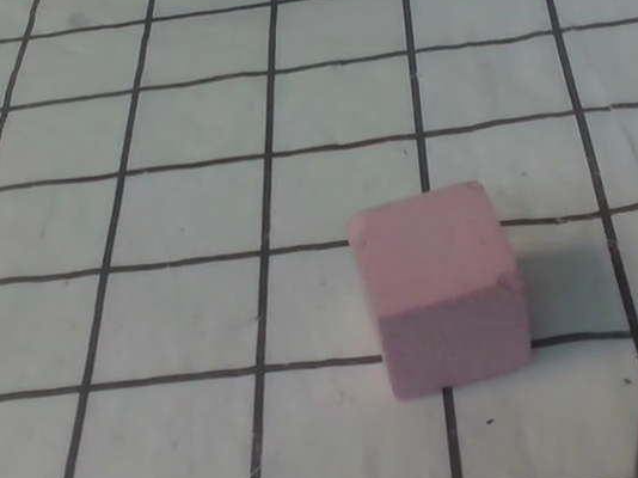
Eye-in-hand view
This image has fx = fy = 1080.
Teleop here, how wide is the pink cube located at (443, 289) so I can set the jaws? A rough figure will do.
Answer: About 35 millimeters
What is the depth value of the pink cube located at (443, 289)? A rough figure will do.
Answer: About 246 millimeters
